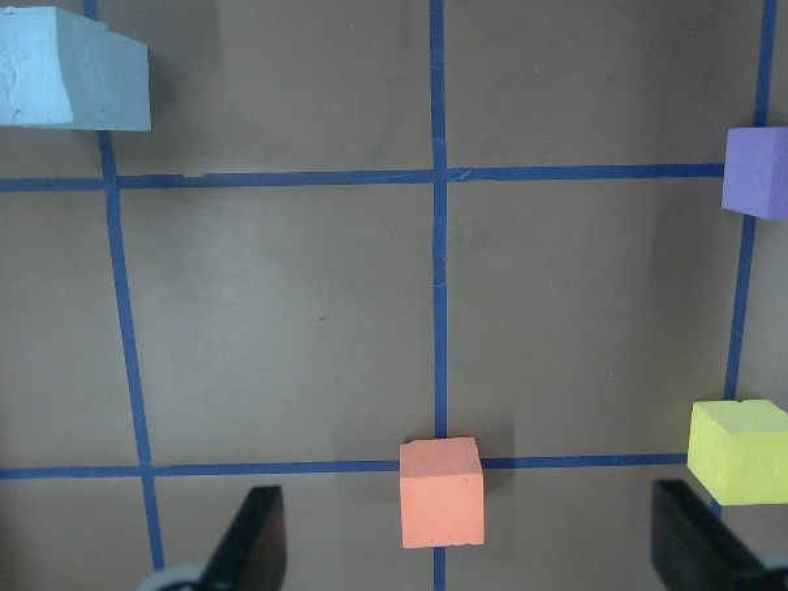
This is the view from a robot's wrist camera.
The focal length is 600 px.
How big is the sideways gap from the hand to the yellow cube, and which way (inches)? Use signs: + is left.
-8.9
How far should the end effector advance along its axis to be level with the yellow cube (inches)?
10.6
